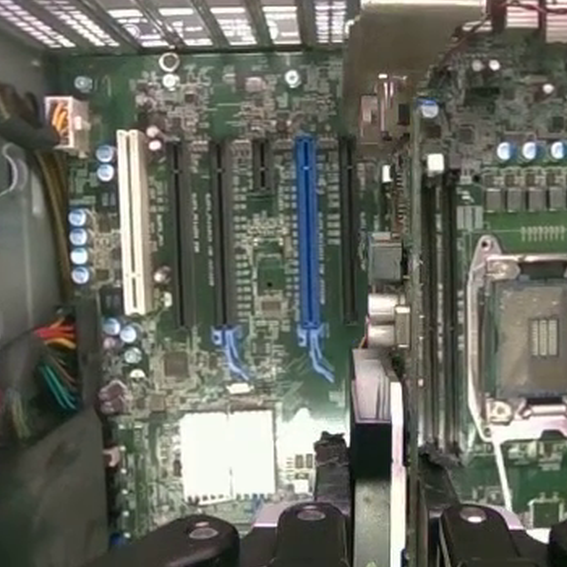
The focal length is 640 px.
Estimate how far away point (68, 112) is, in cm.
28.2
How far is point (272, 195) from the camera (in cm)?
30.8
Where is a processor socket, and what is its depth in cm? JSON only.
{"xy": [546, 341], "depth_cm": 31.8}
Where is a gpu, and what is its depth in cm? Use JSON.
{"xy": [373, 439], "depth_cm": 13.1}
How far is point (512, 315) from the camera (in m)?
0.32
